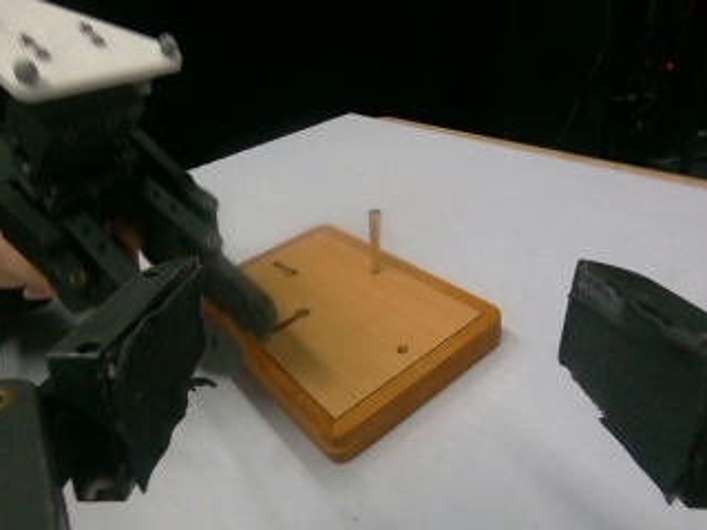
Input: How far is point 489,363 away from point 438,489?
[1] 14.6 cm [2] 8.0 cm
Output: 2
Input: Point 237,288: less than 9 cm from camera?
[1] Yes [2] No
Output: 2
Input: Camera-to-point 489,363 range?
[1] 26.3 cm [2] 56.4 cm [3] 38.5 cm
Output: 1
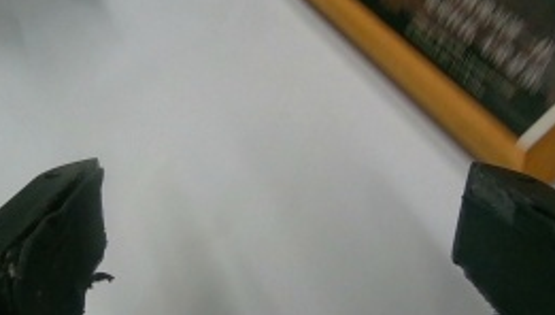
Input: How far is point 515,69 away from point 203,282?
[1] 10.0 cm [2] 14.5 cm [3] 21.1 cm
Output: 2
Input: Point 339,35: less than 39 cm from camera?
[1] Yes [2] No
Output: 1
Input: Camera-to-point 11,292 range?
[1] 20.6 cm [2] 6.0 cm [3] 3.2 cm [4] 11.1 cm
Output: 2
